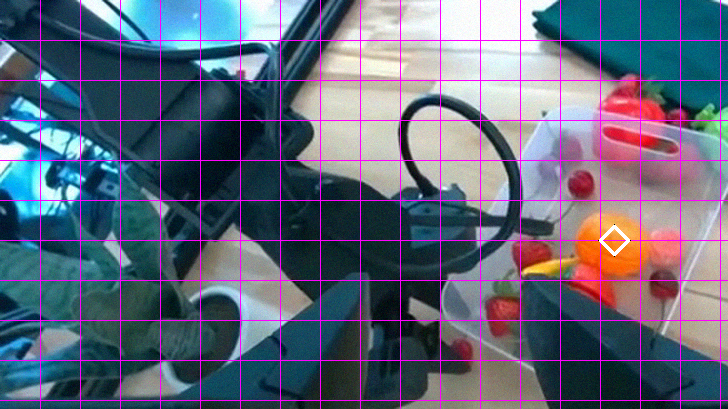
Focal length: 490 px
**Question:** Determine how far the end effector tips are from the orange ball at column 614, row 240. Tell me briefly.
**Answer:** The gap is 27.5 cm.

